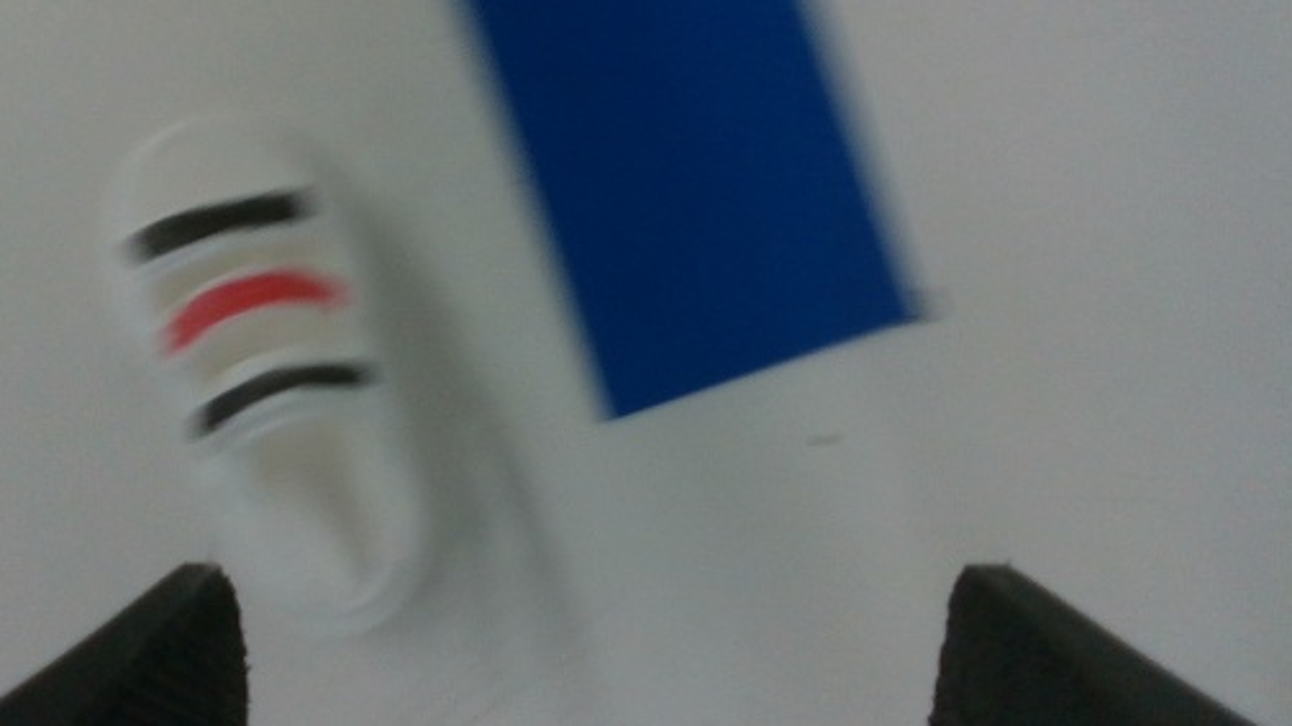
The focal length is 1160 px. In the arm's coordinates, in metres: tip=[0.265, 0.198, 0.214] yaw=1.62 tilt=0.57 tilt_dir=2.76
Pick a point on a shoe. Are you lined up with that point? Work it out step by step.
Shoe: pixel (270, 363)
Going straight down, the gripper lands at: (390, 590)
Gap right in the picture ≈ -0.030 m
Gap up in the picture ≈ 0.048 m
Picture right, in the arm's axes = (cos(yaw), sin(yaw)) = (cos(1.62), sin(1.62)) = (-0.049, 0.999)
Picture up, in the arm's axes = (-sin(yaw), cos(yaw)) = (-0.999, -0.049)
Move = gap right · picture right + gap up · picture up = -0.030 · (-0.049, 0.999) + 0.048 · (-0.999, -0.049) = (-0.046, -0.032) m
Target = tip + move = (0.265, 0.198) + (-0.046, -0.032) = (0.219, 0.166) m
Distance to move = √((-0.046)² + (-0.032)²) = 0.056 m
Lined up (within 0.02 m)? 0.056 ≥ 0.02, so no
